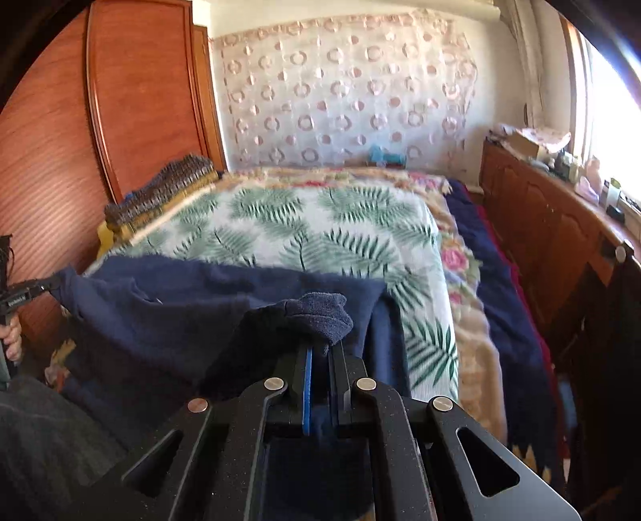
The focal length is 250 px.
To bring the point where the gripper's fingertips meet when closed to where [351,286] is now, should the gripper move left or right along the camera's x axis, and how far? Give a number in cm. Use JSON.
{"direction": "right", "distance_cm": 3.0}

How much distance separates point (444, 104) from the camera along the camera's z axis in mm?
1439

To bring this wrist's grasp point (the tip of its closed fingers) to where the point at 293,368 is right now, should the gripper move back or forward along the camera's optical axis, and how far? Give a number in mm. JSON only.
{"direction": "back", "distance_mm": 43}

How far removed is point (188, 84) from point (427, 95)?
1.698 meters

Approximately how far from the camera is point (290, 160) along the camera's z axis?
6.927 ft

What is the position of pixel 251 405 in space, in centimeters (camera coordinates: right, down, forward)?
(-2.0, 4.0, 6.5)

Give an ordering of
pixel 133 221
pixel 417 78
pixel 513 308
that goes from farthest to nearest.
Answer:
pixel 417 78, pixel 513 308, pixel 133 221

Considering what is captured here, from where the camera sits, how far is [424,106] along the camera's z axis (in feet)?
4.962

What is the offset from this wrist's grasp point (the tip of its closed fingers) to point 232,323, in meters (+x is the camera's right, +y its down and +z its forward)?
(-0.061, -0.002, 0.035)

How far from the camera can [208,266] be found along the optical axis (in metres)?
0.290

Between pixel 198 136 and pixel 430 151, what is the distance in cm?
173.8

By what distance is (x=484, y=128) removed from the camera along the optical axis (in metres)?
1.452

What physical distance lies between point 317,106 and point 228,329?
2129 mm

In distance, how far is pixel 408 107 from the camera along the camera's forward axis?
1.565 m

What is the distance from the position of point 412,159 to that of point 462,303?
1685 mm

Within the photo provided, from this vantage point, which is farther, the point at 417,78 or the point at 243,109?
the point at 243,109

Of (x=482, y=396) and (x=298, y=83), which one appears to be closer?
(x=482, y=396)

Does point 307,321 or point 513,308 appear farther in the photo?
point 513,308

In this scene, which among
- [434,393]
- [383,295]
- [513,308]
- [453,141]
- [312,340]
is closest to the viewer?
[312,340]

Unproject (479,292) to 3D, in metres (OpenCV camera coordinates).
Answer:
(0.443, 0.053, 0.578)

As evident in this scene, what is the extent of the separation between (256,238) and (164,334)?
0.219 metres

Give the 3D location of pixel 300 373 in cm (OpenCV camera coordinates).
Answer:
(-0.6, 3.5, 8.2)

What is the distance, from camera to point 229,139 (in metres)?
2.075

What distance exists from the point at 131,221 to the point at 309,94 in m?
1.899

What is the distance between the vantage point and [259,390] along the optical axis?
0.236 feet

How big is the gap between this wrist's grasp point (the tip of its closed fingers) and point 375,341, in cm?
8.3

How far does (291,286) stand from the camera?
241 millimetres
